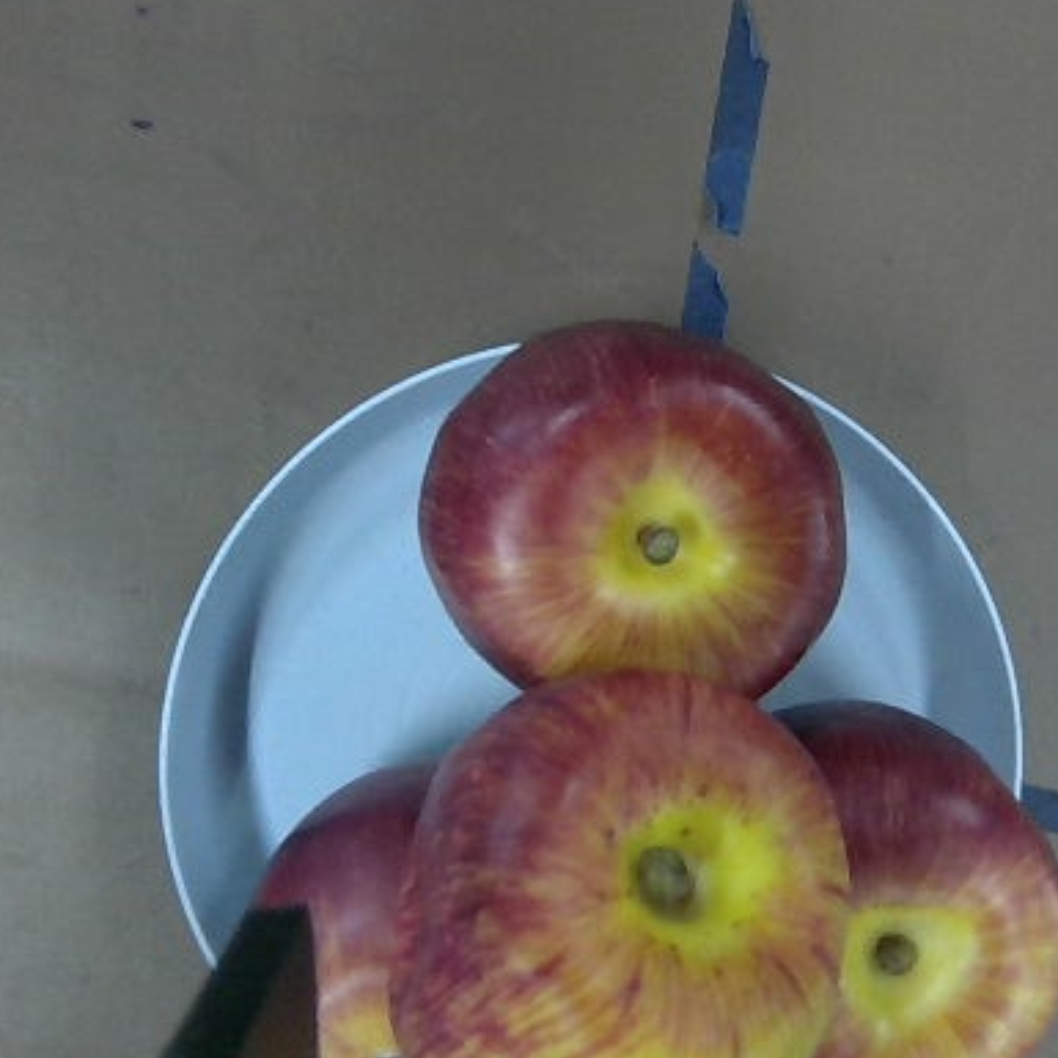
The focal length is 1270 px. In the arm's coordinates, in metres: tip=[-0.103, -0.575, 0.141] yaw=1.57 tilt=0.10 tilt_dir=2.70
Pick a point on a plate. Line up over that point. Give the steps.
Plate: pixel (325, 669)
Going straight down, the gripper lands at: (693, 919)
Error right in the picture: about -0.068 m
Error up in the picture: about 0.016 m
Picture right, in the arm's axes = (cos(yaw), sin(yaw)) = (cos(1.57), sin(1.57)) = (0.001, 1.000)
Picture up, in the arm's axes = (-sin(yaw), cos(yaw)) = (-1.000, 0.001)
Move = error right * picture right + error up * picture up = -0.068 * (0.001, 1.000) + 0.016 * (-1.000, 0.001) = (-0.016, -0.068) m
Target = tip + move = (-0.103, -0.575) + (-0.016, -0.068) = (-0.119, -0.643) m
Length of the move = sqrt((-0.016)^2 + (-0.068)^2) = 0.070 m
Lined up before moving (within 0.02 m)? 0.070 >= 0.02, so no
